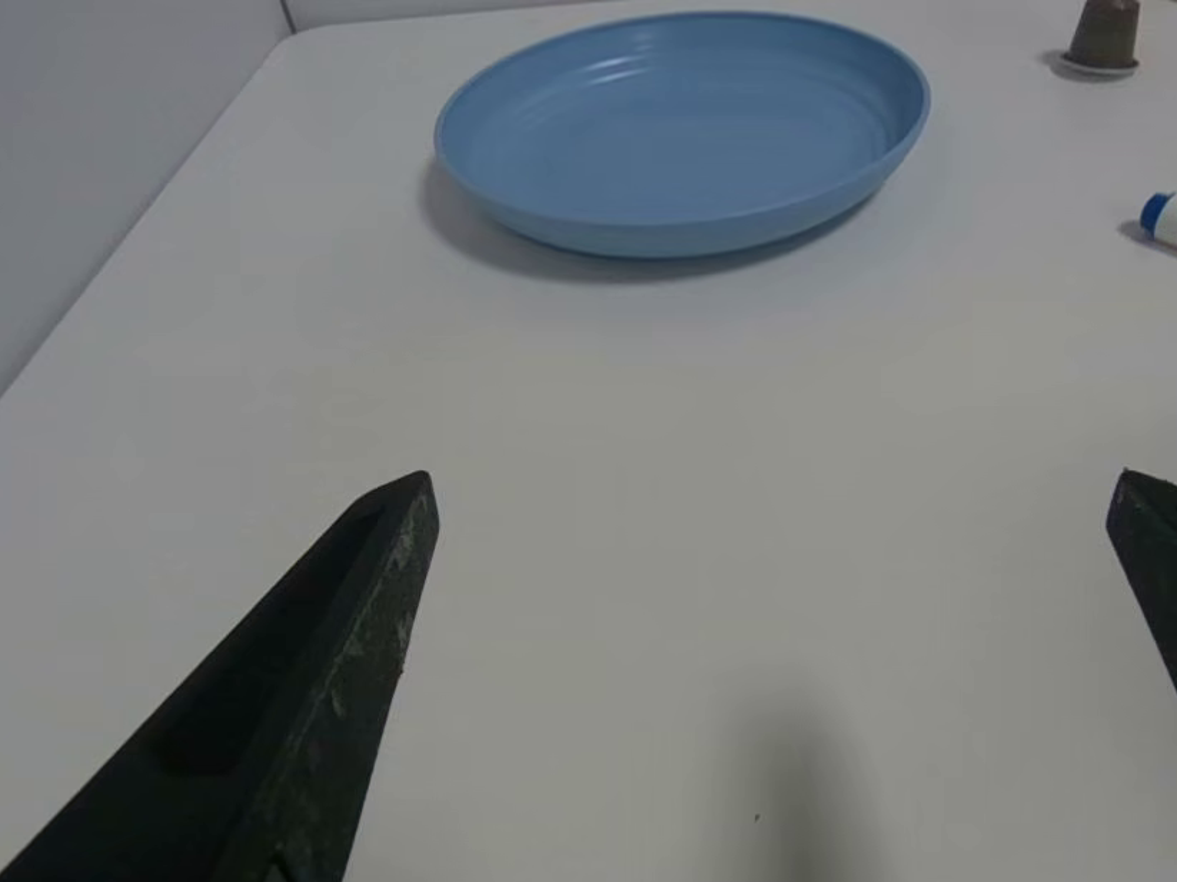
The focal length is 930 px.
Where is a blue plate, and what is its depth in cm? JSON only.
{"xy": [681, 133], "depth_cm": 39.8}
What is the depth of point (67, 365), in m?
0.322
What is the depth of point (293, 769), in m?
0.077
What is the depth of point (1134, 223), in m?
0.335
